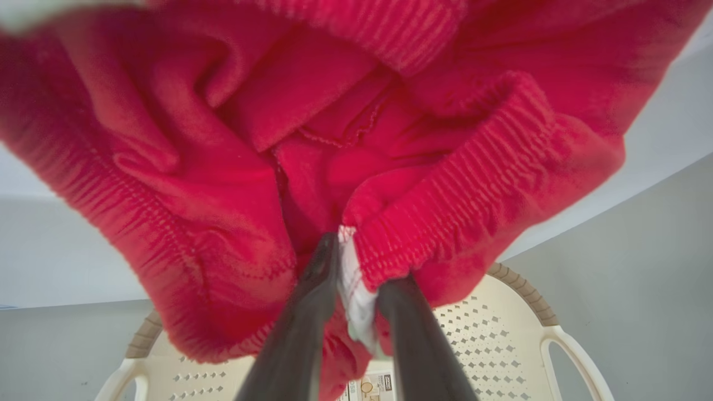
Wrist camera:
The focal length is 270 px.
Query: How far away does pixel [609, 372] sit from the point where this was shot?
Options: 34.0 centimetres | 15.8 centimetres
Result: 34.0 centimetres
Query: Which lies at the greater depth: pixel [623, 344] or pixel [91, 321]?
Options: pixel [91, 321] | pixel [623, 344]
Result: pixel [623, 344]
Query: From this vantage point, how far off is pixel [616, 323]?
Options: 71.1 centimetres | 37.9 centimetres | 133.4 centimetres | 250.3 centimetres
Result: 37.9 centimetres
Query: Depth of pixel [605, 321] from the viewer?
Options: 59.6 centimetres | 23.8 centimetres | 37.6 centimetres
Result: 37.6 centimetres
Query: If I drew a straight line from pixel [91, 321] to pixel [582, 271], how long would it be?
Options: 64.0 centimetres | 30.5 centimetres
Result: 64.0 centimetres
